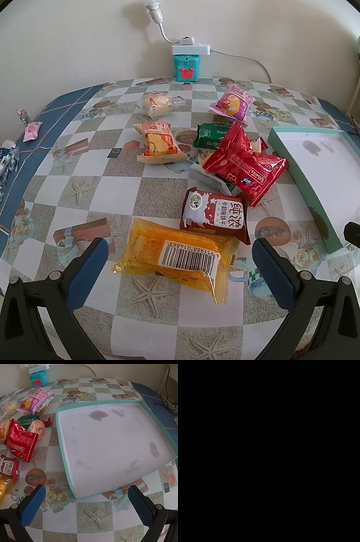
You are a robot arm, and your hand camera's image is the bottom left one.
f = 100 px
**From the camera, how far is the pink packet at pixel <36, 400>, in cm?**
21.2 centimetres.

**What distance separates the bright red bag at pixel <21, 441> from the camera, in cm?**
16.3 centimetres.

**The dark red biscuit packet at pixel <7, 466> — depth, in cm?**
16.1 centimetres.

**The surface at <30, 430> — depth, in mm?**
192 millimetres.

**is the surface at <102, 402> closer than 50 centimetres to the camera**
Yes.

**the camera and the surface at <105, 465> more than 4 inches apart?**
Yes.

